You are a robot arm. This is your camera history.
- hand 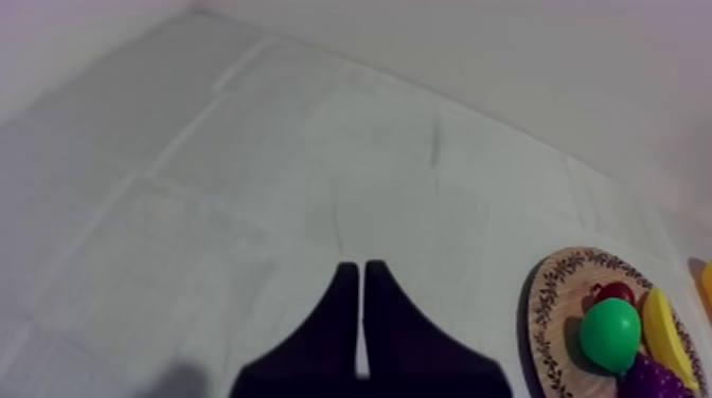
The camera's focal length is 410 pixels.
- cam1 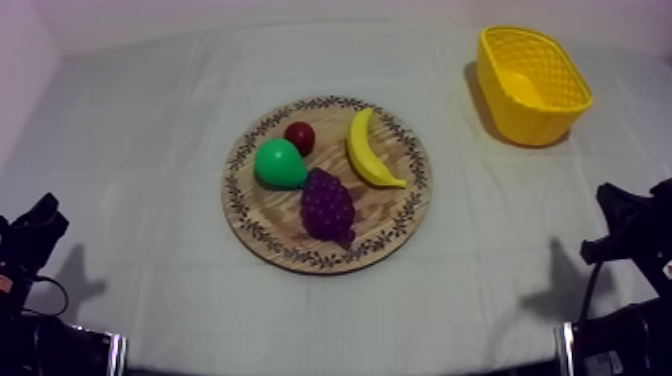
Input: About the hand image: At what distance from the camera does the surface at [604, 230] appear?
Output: 0.530 meters
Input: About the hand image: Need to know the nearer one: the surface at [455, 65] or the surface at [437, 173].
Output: the surface at [437, 173]
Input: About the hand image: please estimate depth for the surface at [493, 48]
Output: 0.590 meters
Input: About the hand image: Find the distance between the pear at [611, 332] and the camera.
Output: 0.302 meters
